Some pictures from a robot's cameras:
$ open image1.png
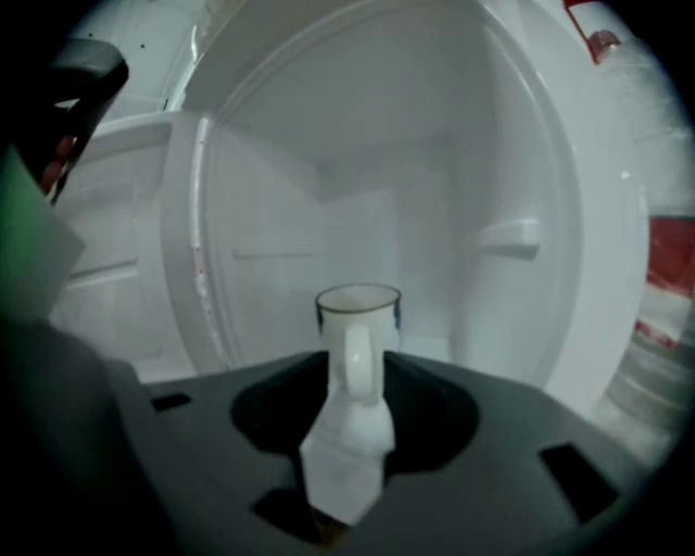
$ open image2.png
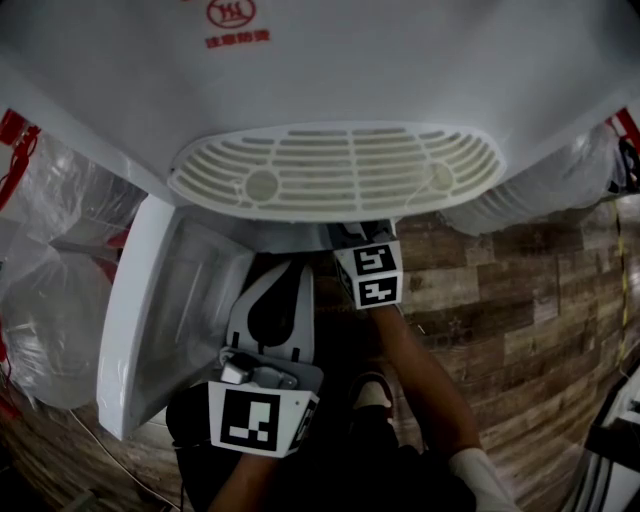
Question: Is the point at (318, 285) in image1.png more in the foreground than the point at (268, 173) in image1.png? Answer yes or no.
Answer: No

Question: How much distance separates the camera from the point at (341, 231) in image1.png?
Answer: 235 mm

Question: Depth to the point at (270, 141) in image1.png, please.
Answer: 157 mm

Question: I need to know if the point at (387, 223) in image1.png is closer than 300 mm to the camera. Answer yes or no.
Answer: Yes

